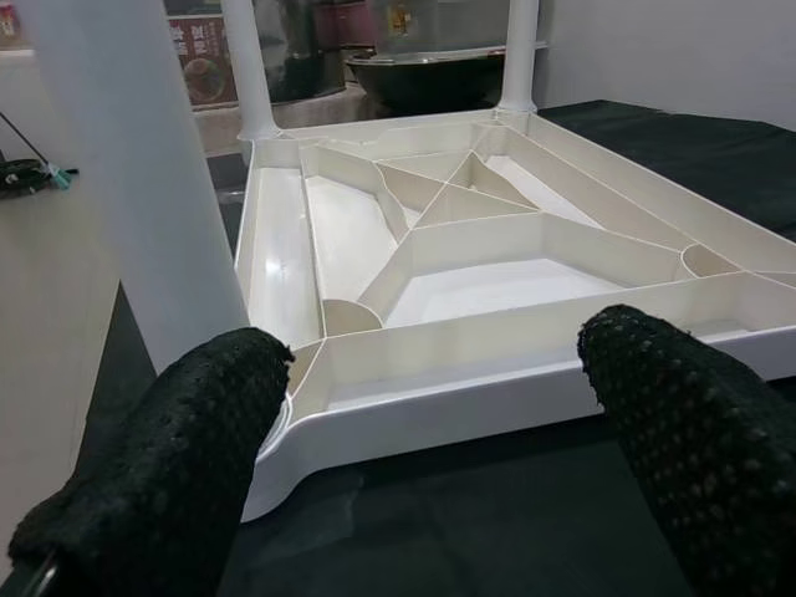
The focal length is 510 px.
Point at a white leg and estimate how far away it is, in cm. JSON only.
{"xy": [106, 56], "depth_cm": 12.6}
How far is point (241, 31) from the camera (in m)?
0.540
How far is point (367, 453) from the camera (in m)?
0.201
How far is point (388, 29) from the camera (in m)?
1.056
